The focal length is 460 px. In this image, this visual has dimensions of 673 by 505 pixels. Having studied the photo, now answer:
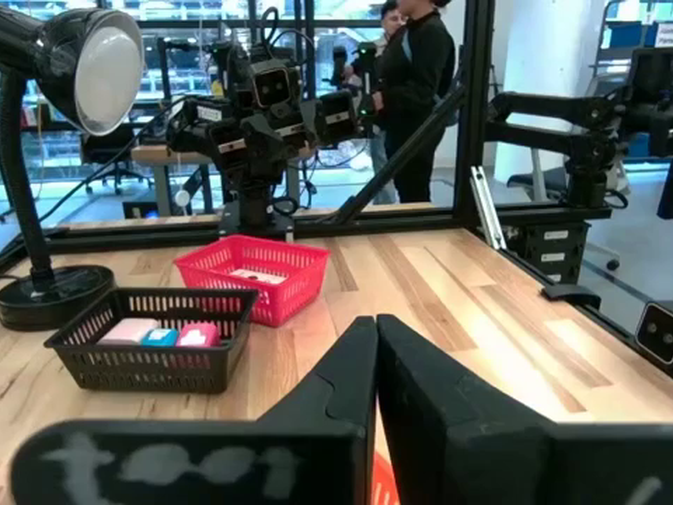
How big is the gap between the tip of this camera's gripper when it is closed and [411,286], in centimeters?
48.1

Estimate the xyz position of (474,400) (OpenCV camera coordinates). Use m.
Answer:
(0.020, 0.021, 0.064)

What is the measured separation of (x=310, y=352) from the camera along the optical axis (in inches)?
17.53

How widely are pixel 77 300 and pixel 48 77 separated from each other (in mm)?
234

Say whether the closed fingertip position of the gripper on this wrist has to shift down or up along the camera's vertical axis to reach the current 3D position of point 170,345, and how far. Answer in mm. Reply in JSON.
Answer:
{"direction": "down", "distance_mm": 62}

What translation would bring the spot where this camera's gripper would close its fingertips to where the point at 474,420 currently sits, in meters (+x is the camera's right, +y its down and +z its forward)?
(0.008, 0.002, -0.051)

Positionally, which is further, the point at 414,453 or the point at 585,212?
the point at 585,212

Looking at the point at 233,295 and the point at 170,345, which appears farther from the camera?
the point at 233,295

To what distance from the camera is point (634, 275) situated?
273.5cm

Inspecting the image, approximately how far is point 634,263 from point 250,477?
347.1 centimetres

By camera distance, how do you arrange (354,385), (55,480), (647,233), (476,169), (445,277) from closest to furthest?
(55,480)
(354,385)
(445,277)
(476,169)
(647,233)

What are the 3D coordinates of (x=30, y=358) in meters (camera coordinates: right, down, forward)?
(-0.303, 0.105, 0.444)

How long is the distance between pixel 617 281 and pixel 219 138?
9.146 feet

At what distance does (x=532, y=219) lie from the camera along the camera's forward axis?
0.820 m

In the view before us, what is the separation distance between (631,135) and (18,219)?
961 millimetres

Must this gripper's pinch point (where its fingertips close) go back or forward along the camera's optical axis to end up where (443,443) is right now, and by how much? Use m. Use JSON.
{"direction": "back", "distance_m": 0.050}

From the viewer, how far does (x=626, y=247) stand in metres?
3.151

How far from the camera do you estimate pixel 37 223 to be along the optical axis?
53.7 cm

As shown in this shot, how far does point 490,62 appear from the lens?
712 millimetres

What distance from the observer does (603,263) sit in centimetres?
297.0

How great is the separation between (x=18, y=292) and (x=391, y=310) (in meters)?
0.429

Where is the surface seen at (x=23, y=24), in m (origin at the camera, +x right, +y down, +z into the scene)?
(-0.304, -0.221, 0.439)

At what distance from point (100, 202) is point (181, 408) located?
11.029ft

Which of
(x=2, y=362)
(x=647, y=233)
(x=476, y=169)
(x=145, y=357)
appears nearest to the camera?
(x=145, y=357)

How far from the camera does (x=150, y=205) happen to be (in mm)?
2406

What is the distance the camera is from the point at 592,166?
82.0cm

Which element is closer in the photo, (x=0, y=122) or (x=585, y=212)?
(x=0, y=122)
